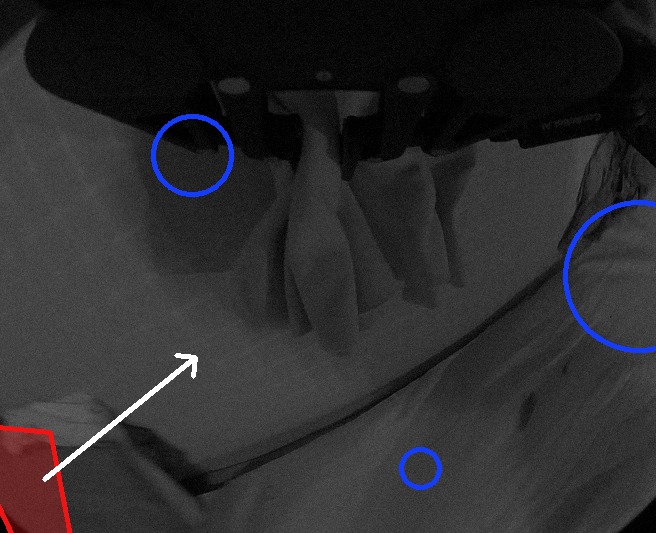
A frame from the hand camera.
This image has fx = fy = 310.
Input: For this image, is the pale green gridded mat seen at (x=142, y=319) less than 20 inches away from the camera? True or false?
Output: true
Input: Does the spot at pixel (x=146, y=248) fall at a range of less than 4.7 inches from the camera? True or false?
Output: false
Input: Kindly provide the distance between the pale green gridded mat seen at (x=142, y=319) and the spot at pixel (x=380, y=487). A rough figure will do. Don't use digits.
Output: seventeen inches
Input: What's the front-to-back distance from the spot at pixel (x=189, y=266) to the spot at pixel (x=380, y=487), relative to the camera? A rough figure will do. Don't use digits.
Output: five inches
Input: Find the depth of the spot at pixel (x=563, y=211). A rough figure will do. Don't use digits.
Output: twenty inches
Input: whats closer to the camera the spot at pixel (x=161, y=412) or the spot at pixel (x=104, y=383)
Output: the spot at pixel (x=104, y=383)
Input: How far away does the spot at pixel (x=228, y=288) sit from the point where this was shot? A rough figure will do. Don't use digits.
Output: eleven inches
